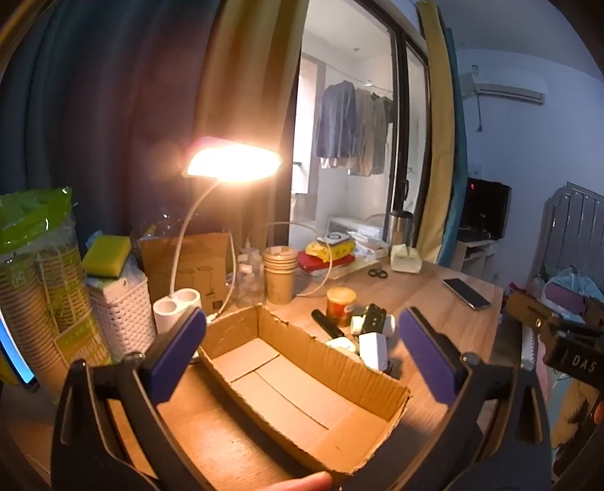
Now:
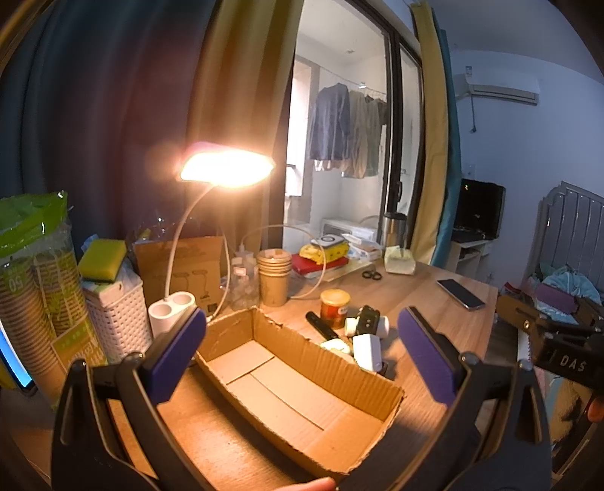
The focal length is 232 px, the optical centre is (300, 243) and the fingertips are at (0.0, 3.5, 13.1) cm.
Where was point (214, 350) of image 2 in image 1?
[219, 347]
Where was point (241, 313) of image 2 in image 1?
[246, 310]
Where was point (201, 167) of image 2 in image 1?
[208, 162]
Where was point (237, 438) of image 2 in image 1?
[241, 436]
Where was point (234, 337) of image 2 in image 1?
[239, 334]
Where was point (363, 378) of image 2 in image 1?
[369, 377]
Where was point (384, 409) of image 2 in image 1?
[390, 408]
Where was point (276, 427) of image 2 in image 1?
[280, 426]
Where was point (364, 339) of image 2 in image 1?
[371, 337]
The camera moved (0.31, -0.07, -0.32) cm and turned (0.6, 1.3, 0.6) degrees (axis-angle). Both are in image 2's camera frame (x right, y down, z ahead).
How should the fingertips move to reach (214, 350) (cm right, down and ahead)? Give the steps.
Match in image 1: (219, 347)
Lens distortion: too large to triangulate
Depth: about 30.8 cm
Right of the camera: about -13.0 cm
Down from the camera: about 16.2 cm
Offset = (right, down, depth) - fingertips = (-13.0, 16.2, 30.8) - (0.0, 3.5, 13.1) = (-13.0, 12.7, 17.7) cm
Is that point where the fingertips would close? no
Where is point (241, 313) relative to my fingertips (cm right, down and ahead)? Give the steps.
Match in image 1: (246, 310)
Lens distortion: small
Without the rotation = (246, 310) rotated by (-0.6, -1.3, -0.6) degrees = (241, 314)
Shift in y = 314 - 313 = 1 px, too small to triangulate
Depth: about 34.0 cm
Right of the camera: about -9.1 cm
Down from the camera: about 10.8 cm
Offset = (right, down, depth) - fingertips = (-9.1, 10.8, 34.0) - (0.0, 3.5, 13.1) = (-9.1, 7.3, 20.9) cm
Is that point where the fingertips would close? no
